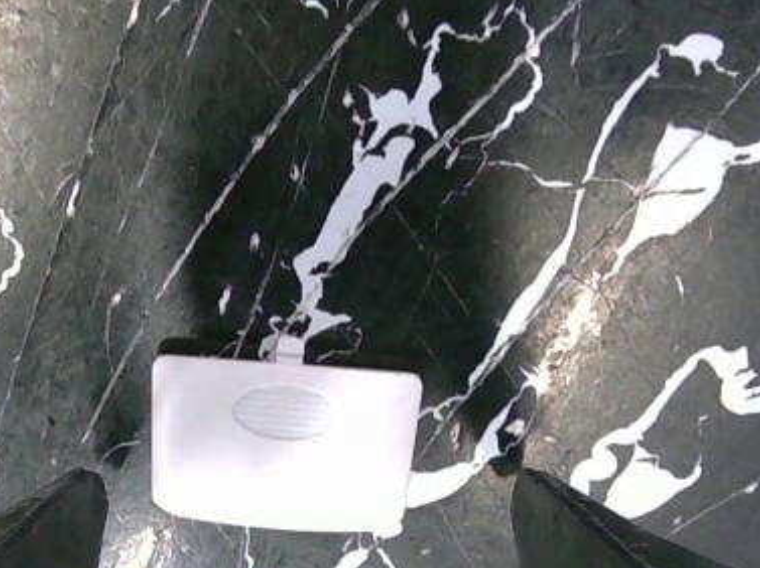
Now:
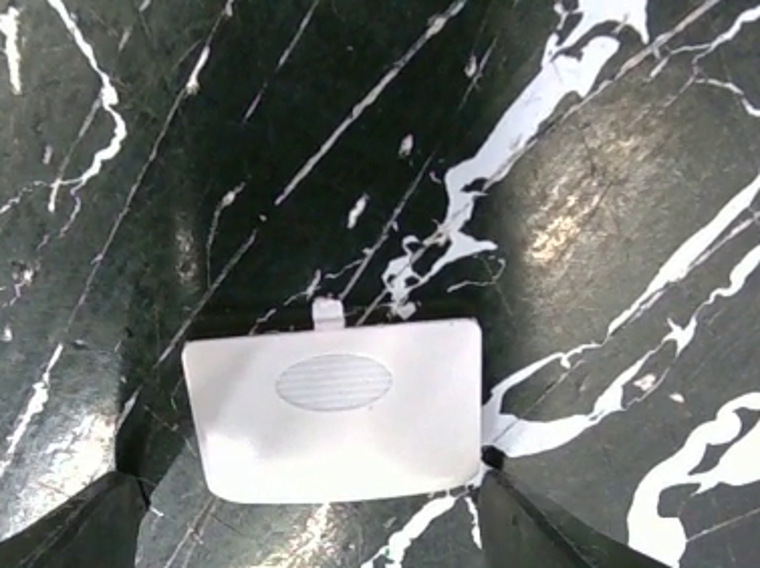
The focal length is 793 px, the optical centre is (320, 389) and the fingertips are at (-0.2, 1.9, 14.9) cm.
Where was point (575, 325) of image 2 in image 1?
[438, 380]
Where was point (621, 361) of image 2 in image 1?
[489, 410]
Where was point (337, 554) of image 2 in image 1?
out of view
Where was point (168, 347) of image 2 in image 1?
[87, 430]
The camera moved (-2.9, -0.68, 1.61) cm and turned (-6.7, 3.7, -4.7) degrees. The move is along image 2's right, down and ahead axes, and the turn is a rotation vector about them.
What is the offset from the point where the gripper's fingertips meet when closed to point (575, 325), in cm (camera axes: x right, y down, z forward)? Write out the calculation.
Same point in image 1: (438, 380)
Lens distortion: small
With the camera's turn undone = (438, 380) rotated by (6.7, -3.7, 4.7) degrees = (391, 295)
Disparity in x = 391 - 575 = -184 px
Pixels from centre = 391 - 320 = 71 px
Depth = (focal length × move right - pixels from centre × move ahead) / disparity = (793 × (-2.9) - 71 × 1.61) / (-184) = (-2299.7 - 114.31) / (-184) = -2414.01 / (-184) = 13.1 cm
Right of the camera = (x - centre x) × depth / focal length = (575 - 320) × 13.1 / 793 = 4.2 cm
Down from the camera = (y - centre y) × depth / focal length = (325 - 389) × 13.1 / 793 = -1.1 cm
Offset = (right, down, depth) - fingertips = (4.2, -1.1, 13.1) - (-0.2, 1.9, 14.9) = (4.4, -3.0, -1.8) cm
Between the fingers? no
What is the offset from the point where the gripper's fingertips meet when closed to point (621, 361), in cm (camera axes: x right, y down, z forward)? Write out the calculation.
Same point in image 1: (489, 410)
Lens distortion: small
With the camera's turn undone = (489, 410) rotated by (6.7, -3.7, 4.7) degrees = (438, 329)
Disparity in x = 438 - 621 = -183 px
Pixels from centre = 438 - 320 = 118 px
Depth = (focal length × move right - pixels from centre × move ahead) / disparity = (793 × (-2.9) - 118 × 1.61) / (-183) = (-2299.7 - 189.98) / (-183) = -2489.68 / (-183) = 13.6 cm
Right of the camera = (x - centre x) × depth / focal length = (621 - 320) × 13.6 / 793 = 5.2 cm
Down from the camera = (y - centre y) × depth / focal length = (361 - 389) × 13.6 / 793 = -0.5 cm
Offset = (right, down, depth) - fingertips = (5.2, -0.5, 13.6) - (-0.2, 1.9, 14.9) = (5.4, -2.4, -1.3) cm
Between the fingers? no
